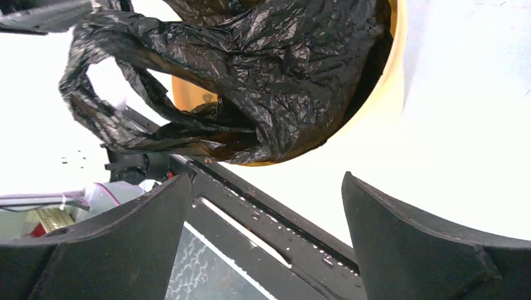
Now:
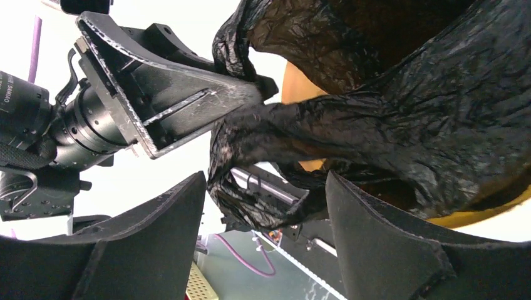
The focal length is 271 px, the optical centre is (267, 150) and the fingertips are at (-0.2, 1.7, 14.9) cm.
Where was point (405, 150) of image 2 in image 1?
[250, 91]
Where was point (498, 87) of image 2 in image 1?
[311, 51]
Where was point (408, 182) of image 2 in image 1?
[253, 121]
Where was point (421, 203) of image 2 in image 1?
[260, 140]
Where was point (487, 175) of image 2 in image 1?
[304, 123]
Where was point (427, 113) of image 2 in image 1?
[263, 59]
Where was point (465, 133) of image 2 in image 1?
[290, 83]
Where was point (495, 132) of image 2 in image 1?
[309, 87]
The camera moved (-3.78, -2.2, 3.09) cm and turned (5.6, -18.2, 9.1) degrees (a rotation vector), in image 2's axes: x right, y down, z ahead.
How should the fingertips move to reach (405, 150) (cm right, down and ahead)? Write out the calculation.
Match in image 1: (250, 91)
Lens distortion: small
Without the rotation = (250, 91) rotated by (-5.6, 18.2, -9.1) degrees = (330, 114)
Shift in x = 330 − 405 = -75 px
Pixels from centre = 330 − 267 = 63 px
Depth = (focal length × move right − pixels from centre × move ahead) ÷ shift = (271 × (-3.78) − 63 × 3.09) ÷ (-75) = (-1024.38 − 194.67) ÷ (-75) = -1219.05 ÷ (-75) = 16.3 cm
Right of the camera = (x − centre x) × depth ÷ focal length = (405 − 267) × 16.3 ÷ 271 = 8.3 cm
Down from the camera = (y − centre y) × depth ÷ focal length = (150 − 150) × 16.3 ÷ 271 = 0.0 cm
Offset = (right, down, depth) − fingertips = (8.3, 0.0, 16.3) − (-0.2, 1.7, 14.9) = (8.5, -1.7, 1.4) cm
Between the fingers? no
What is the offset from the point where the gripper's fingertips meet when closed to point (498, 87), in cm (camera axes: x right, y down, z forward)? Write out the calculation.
Match in image 1: (311, 51)
Lens distortion: small
Without the rotation = (311, 51) rotated by (-5.6, 18.2, -9.1) degrees = (388, 59)
Shift in x = 388 − 498 = -110 px
Pixels from centre = 388 − 267 = 121 px
Depth = (focal length × move right − pixels from centre × move ahead) ÷ shift = (271 × (-3.78) − 121 × 3.09) ÷ (-110) = (-1024.38 − 373.89) ÷ (-110) = -1398.27 ÷ (-110) = 12.7 cm
Right of the camera ≈ 11.0 cm
Down from the camera ≈ -2.9 cm
Offset = (right, down, depth) − fingertips = (11.0, -2.9, 12.7) − (-0.2, 1.7, 14.9) = (11.2, -4.6, -2.2) cm
Between the fingers? no
